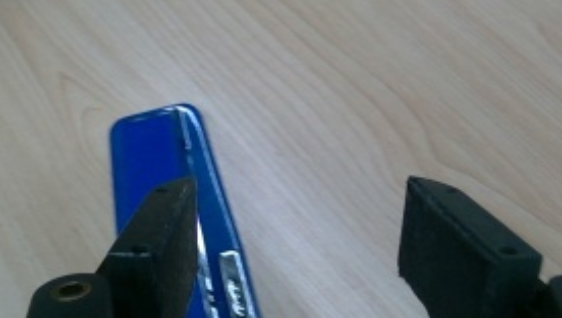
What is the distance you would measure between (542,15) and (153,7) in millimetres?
232

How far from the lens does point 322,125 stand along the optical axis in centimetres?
23.7

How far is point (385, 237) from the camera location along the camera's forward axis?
0.21 meters

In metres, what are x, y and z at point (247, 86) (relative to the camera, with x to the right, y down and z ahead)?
(-0.019, -0.040, 0.248)

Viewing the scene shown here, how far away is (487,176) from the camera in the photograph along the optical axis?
22.4 cm

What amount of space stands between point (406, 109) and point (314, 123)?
1.96 inches

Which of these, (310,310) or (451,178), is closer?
(310,310)

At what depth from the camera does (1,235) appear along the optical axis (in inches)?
8.27

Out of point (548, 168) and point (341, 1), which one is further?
point (341, 1)

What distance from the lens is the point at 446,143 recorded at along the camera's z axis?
0.763 feet

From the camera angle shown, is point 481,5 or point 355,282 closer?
point 355,282

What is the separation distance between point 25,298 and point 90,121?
9.6 cm

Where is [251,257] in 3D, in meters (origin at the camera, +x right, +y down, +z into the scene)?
(-0.014, 0.047, 0.206)

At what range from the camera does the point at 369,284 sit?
0.659ft

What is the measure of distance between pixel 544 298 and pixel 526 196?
170 millimetres

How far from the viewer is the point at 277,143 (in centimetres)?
23.2

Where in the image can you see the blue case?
(147, 153)

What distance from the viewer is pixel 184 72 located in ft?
0.83
